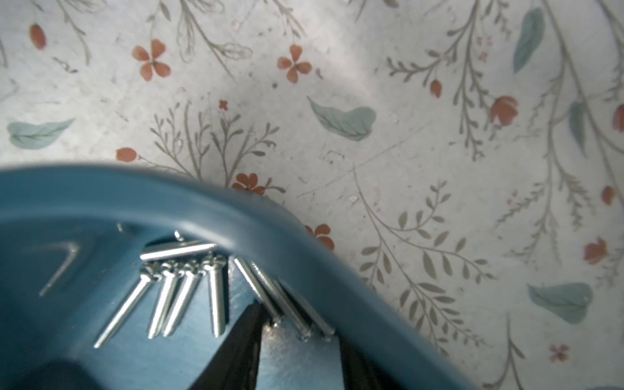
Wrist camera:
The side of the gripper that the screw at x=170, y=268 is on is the left.
